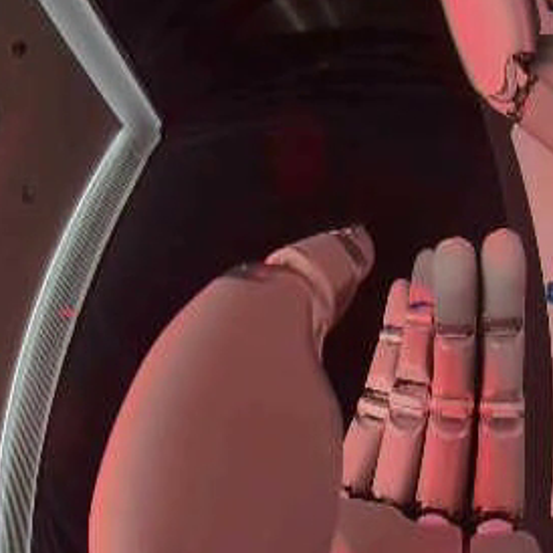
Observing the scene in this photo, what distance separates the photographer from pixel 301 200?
92.6 centimetres

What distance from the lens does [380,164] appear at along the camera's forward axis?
858mm

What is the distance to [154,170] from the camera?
5.082 feet

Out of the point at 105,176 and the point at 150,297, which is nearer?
the point at 150,297

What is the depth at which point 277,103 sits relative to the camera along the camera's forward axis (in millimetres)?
1272

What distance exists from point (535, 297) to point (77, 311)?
65.41 inches

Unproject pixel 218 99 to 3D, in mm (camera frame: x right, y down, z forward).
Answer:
(-364, -867, 1578)

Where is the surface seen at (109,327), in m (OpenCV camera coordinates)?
(-0.756, 0.155, 1.117)

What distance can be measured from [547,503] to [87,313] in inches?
65.79

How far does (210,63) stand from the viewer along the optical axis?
4.848ft

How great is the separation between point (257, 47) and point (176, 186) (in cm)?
72.1

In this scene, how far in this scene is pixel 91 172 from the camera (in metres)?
1.43

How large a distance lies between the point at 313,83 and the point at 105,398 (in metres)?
1.45

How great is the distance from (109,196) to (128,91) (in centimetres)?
64.9

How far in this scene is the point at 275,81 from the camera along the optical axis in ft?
4.56

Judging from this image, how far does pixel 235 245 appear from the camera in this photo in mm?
968

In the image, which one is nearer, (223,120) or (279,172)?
(279,172)

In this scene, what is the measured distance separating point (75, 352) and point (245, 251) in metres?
1.03

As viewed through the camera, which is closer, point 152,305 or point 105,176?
point 152,305

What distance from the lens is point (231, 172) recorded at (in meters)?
1.17

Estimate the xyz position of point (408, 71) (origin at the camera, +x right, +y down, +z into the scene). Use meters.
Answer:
(0.552, -0.763, 1.035)
